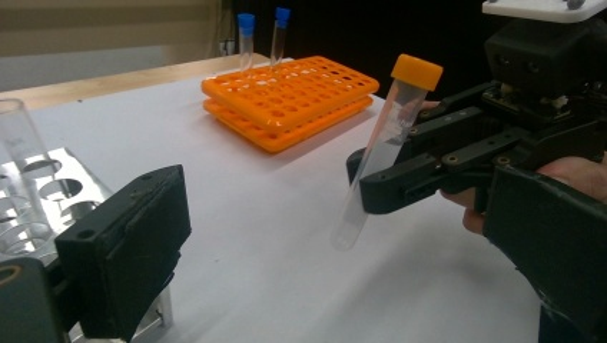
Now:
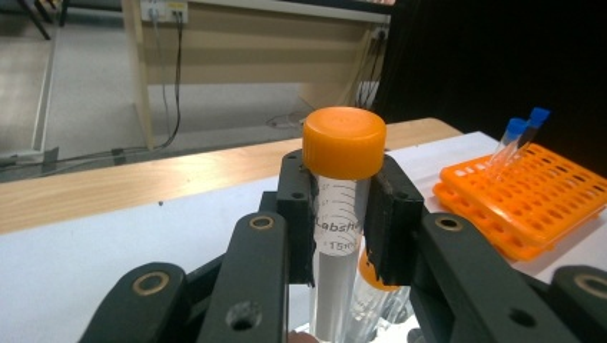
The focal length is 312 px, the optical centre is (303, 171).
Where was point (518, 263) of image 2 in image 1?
[276, 156]
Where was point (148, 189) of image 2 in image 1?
out of view
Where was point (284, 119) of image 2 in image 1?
hidden
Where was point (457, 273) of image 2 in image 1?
on the gripper
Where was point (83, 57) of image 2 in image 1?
out of view
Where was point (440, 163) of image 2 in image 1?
hidden
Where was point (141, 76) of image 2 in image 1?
out of view
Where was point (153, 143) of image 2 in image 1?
out of view
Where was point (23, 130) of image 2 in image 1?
out of view
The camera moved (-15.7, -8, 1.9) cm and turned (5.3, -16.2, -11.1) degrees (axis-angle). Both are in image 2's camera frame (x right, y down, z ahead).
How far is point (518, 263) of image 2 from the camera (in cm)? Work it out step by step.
Same point in image 1: (276, 156)
Lens distortion: small
With the camera's turn undone = (276, 156) rotated by (-5.3, 16.2, 11.1) degrees = (365, 189)
Disparity in x = 365 − 518 = -153 px
Pixels from centre = 365 − 303 = 62 px
Depth = (focal length × move right − pixels from centre × move ahead) / disparity = (312 × (-15.7) − 62 × 1.9) / (-153) = (-4898.4 − 117.8) / (-153) = -5016.2 / (-153) = 32.8 cm
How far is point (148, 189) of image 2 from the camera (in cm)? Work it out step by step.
Same point in image 1: out of view, so can't triangulate
Estimated depth ≈ 34.7 cm
